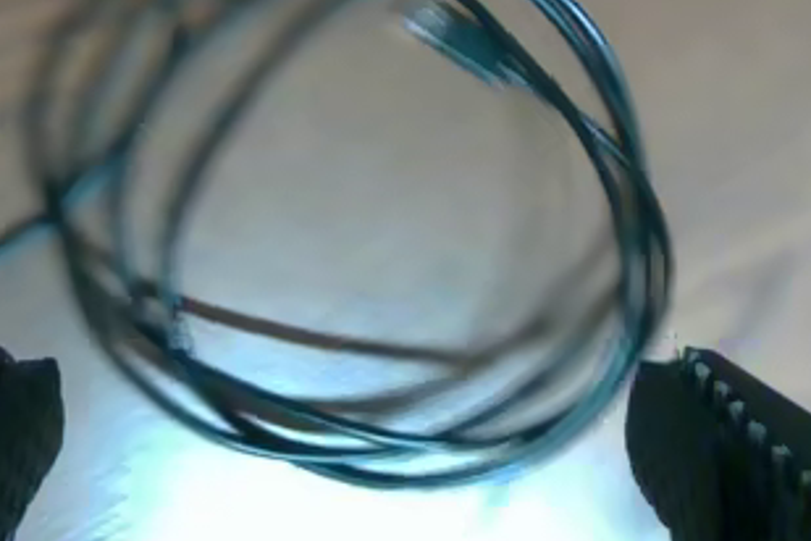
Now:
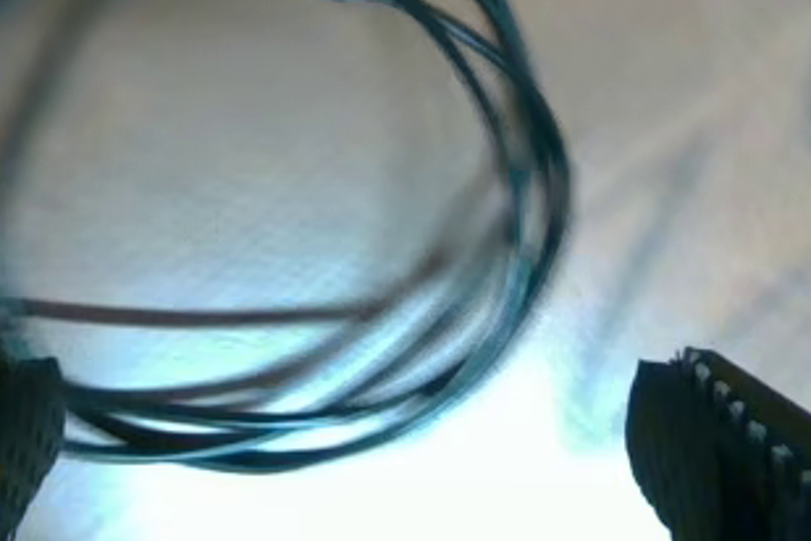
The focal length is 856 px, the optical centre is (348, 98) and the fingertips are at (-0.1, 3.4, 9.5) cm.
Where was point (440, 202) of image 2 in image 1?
[550, 274]
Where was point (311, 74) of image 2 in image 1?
[456, 143]
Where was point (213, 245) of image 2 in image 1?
[349, 278]
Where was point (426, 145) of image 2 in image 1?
[543, 223]
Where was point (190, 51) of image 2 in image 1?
[357, 107]
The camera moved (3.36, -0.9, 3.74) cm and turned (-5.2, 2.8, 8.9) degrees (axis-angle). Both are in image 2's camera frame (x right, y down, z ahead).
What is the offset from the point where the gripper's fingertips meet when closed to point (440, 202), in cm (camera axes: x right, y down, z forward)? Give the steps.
Same point in image 1: (550, 274)
Lens distortion: small
Without the rotation = (550, 274) rotated by (5.2, -2.8, -8.9) degrees = (522, 164)
Shift in x = 522 - 440 = 82 px
Pixels from centre = 522 - 348 = 174 px
Depth = (focal length * move right - pixels from centre * move ahead) / shift = (856 * 3.36 - 174 * 3.74) / 82 = (2876.16 - 650.76) / 82 = 2225.4 / 82 = 27.1 cm
Right of the camera = (x - centre x) * depth / focal length = (440 - 348) * 27.1 / 856 = 2.9 cm
Down from the camera = (y - centre y) * depth / focal length = (202 - 98) * 27.1 / 856 = 3.3 cm
Offset = (right, down, depth) - fingertips = (2.9, 3.3, 27.1) - (-0.1, 3.4, 9.5) = (3.0, -0.1, 17.6) cm
Between the fingers? no
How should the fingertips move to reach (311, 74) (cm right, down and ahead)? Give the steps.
Same point in image 1: (456, 143)
Lens distortion: small
Without the rotation = (456, 143) rotated by (5.2, -2.8, -8.9) degrees = (413, 52)
Shift in x = 413 - 311 = 102 px
Pixels from centre = 413 - 348 = 65 px
Depth = (focal length * move right - pixels from centre * move ahead) / shift = (856 * 3.36 - 65 * 3.74) / 102 = (2876.16 - 243.1) / 102 = 2633.06 / 102 = 25.8 cm
Right of the camera = (x - centre x) * depth / focal length = (311 - 348) * 25.8 / 856 = -1.1 cm
Down from the camera = (y - centre y) * depth / focal length = (74 - 98) * 25.8 / 856 = -0.7 cm
Offset = (right, down, depth) - fingertips = (-1.1, -0.7, 25.8) - (-0.1, 3.4, 9.5) = (-1.0, -4.1, 16.3) cm
Between the fingers? no
